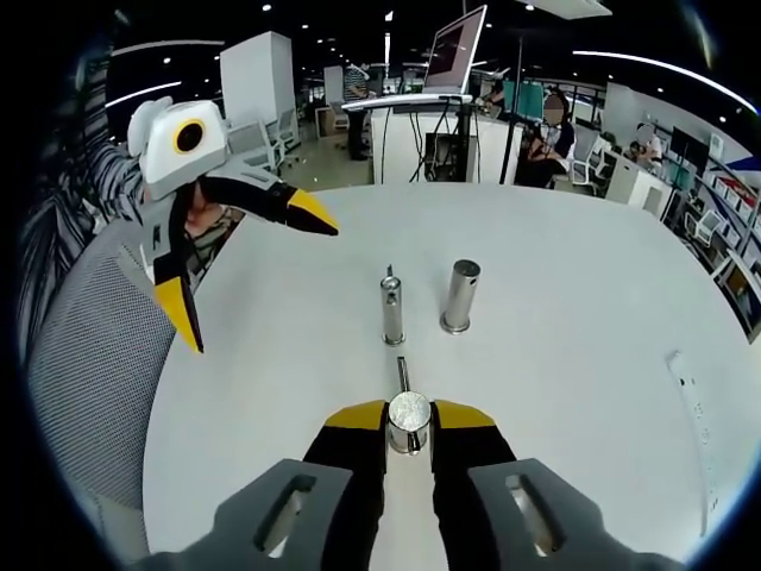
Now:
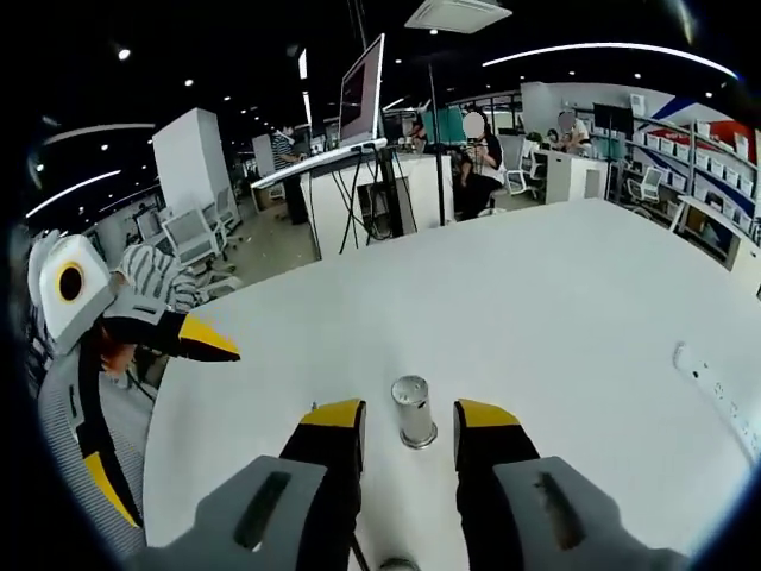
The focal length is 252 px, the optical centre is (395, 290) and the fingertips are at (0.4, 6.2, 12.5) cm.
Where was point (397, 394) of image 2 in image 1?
[457, 267]
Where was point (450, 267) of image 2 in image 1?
[505, 217]
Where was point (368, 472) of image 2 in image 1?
[405, 338]
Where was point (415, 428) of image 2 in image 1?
[456, 314]
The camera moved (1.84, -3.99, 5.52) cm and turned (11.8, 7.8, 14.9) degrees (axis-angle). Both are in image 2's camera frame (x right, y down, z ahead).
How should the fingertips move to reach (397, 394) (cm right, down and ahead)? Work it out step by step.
Same point in image 1: (457, 267)
Lens distortion: too large to triangulate
Depth ≈ 12.1 cm
Right of the camera ≈ 0.1 cm
Down from the camera ≈ 5.3 cm
From the fingertips = (right, down, depth) − fingertips = (0.1, 5.3, 12.1) − (0.4, 6.2, 12.5) = (-0.3, -0.9, -0.4) cm
Between the fingers? yes
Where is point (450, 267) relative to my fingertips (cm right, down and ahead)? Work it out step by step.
Same point in image 1: (505, 217)
Lens distortion: too large to triangulate
Depth ≈ 34.3 cm
Right of the camera ≈ 7.6 cm
Down from the camera ≈ -3.3 cm
From the fingertips = (right, down, depth) − fingertips = (7.6, -3.3, 34.3) − (0.4, 6.2, 12.5) = (7.2, -9.5, 21.8) cm
Between the fingers? no
